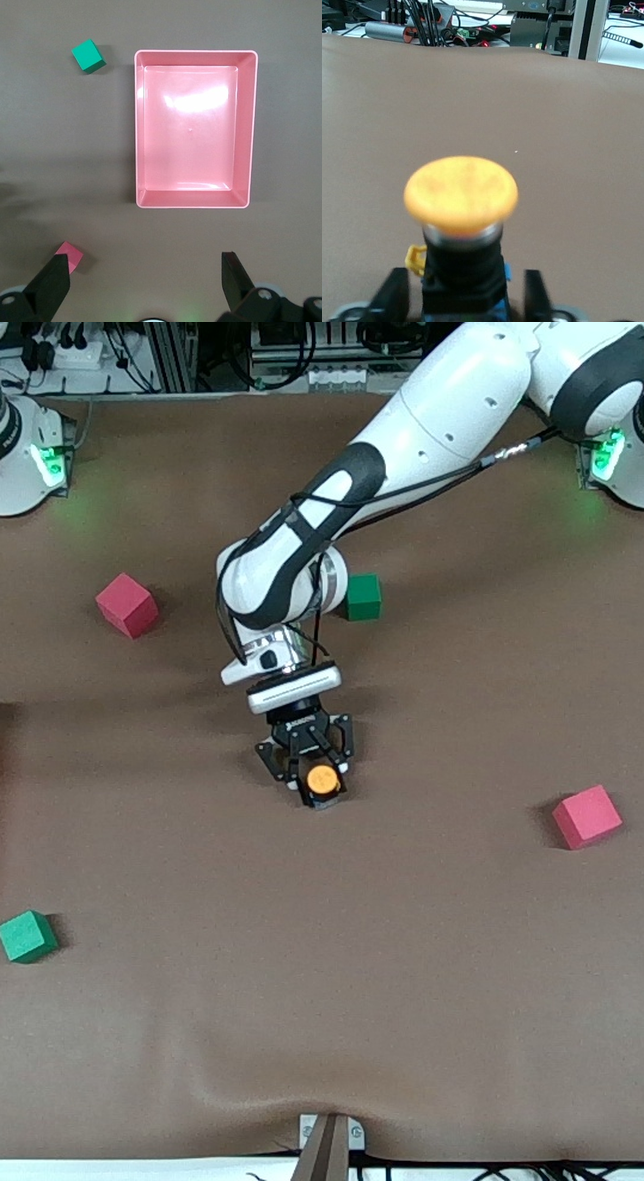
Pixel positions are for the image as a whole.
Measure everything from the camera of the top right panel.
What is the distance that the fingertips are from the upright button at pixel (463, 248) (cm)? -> 6.7 centimeters
